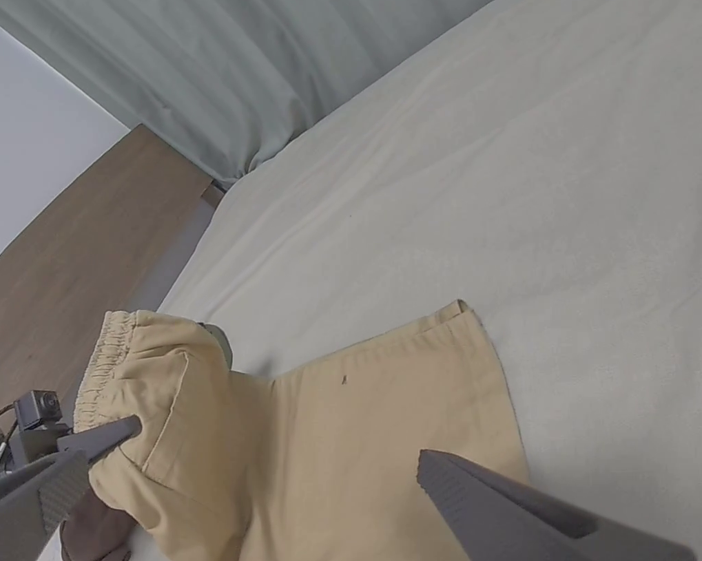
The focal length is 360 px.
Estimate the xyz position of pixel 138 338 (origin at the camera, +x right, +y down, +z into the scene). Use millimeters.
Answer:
(-176, 51, 262)

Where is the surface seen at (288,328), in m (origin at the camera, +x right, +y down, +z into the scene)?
(-0.082, 0.064, 0.468)

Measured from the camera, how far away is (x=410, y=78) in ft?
2.713

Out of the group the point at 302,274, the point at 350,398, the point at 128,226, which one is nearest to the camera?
the point at 350,398

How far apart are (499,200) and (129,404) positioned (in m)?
0.391

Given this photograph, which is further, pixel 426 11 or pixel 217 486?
pixel 426 11

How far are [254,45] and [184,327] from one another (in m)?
1.067

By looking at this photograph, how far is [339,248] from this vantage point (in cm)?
51.9

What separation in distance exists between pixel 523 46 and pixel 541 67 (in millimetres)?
120

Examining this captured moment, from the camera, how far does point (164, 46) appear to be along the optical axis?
0.994m

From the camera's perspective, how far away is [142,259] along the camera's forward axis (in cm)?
104.1

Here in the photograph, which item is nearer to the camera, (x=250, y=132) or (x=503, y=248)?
(x=503, y=248)

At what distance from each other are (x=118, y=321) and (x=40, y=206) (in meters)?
1.011

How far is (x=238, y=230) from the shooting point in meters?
0.926

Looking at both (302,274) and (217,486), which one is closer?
(217,486)

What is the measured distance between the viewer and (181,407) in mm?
246

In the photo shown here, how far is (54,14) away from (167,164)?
778mm

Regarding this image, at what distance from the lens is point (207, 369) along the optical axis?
290 millimetres

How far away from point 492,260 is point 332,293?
0.204m

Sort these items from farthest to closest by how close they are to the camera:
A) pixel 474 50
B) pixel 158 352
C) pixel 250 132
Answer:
1. pixel 250 132
2. pixel 474 50
3. pixel 158 352

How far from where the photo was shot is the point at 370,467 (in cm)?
26.9

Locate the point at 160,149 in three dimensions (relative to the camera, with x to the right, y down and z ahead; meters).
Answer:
(-0.739, -0.537, 1.233)

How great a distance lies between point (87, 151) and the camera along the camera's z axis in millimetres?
1044
